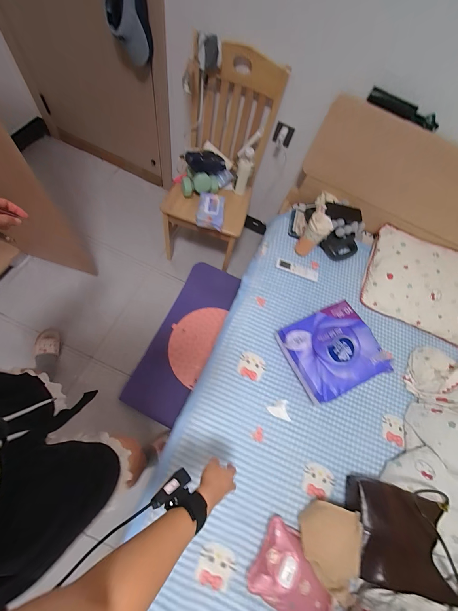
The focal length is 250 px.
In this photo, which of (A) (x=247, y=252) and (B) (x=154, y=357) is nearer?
(B) (x=154, y=357)

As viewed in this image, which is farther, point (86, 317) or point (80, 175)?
point (80, 175)

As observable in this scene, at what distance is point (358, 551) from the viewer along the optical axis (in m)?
0.638

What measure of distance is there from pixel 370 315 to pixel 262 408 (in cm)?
61.1

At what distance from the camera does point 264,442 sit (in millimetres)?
785

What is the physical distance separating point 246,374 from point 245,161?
910mm

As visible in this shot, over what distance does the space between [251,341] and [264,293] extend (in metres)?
0.204

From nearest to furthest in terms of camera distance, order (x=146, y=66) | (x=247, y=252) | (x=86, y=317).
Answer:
(x=146, y=66) → (x=86, y=317) → (x=247, y=252)

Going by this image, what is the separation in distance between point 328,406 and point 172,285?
3.331 feet

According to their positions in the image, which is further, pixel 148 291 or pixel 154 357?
pixel 148 291

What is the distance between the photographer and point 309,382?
0.779 m

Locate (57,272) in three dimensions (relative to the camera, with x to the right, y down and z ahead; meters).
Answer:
(-0.958, -0.185, 1.369)

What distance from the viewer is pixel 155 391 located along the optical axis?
47.30 inches

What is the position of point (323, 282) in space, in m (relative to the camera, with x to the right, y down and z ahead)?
(0.401, -0.097, 1.041)

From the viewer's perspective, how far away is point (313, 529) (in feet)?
2.255

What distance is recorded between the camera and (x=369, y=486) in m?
0.726

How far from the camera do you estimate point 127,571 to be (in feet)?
0.986

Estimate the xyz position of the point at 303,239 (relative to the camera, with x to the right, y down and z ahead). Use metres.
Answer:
(0.325, -0.286, 1.063)

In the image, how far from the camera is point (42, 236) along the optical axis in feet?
3.660

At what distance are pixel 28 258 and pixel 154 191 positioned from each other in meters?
0.812

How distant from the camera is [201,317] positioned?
1336 millimetres

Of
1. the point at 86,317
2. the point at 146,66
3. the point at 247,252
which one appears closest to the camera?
the point at 146,66

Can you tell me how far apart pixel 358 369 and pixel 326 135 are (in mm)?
916
